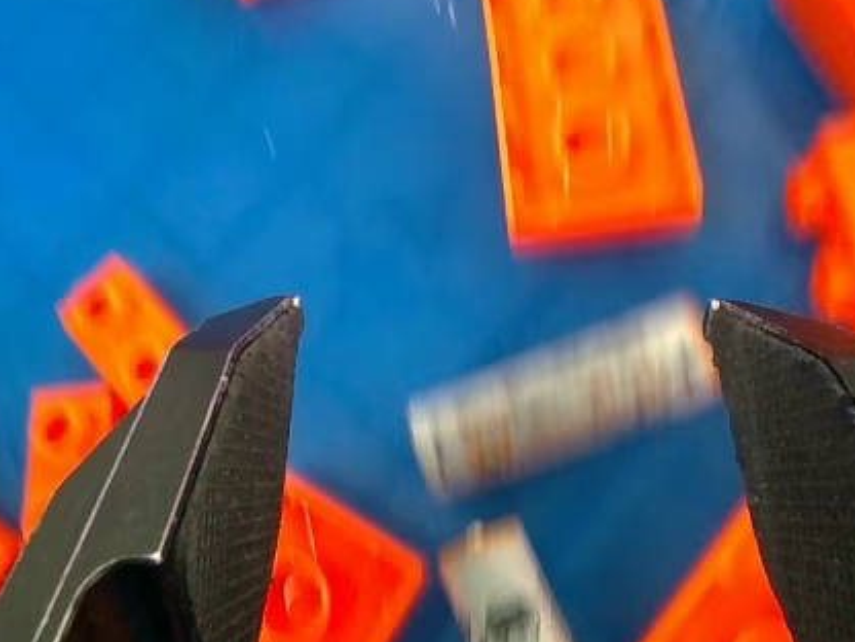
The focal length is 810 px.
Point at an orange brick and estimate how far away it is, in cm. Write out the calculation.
Position in the image: (588, 62)
Edges: (492, 81), (674, 58)
Apparent size = sqrt((674 - 492)^2 + (81 - 58)^2) = 183 px
Real size: about 3.2 cm
Depth = focal length * real size / apparent size = 810 * 3.2 / 183 = 14.2 cm
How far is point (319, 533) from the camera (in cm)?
13.1
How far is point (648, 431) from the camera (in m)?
0.130
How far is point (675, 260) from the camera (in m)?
0.139
